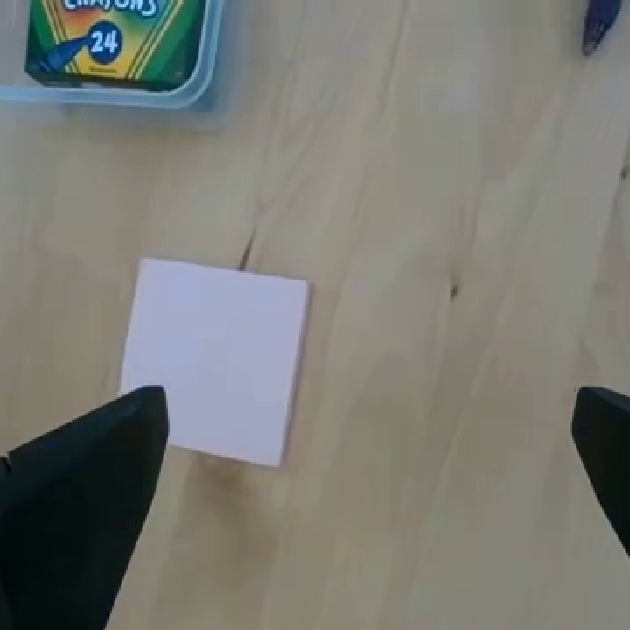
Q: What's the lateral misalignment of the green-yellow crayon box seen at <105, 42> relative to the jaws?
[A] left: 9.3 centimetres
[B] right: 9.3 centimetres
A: [A] left: 9.3 centimetres
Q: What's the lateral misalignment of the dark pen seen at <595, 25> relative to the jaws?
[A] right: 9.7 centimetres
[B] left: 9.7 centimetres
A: [A] right: 9.7 centimetres
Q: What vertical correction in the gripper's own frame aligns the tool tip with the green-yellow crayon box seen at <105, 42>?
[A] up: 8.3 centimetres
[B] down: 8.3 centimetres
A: [A] up: 8.3 centimetres
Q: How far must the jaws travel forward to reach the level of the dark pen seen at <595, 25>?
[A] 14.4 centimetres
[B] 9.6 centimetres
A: [A] 14.4 centimetres
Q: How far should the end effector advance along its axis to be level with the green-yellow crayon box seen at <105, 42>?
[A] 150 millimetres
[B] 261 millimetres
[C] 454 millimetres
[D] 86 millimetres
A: [A] 150 millimetres
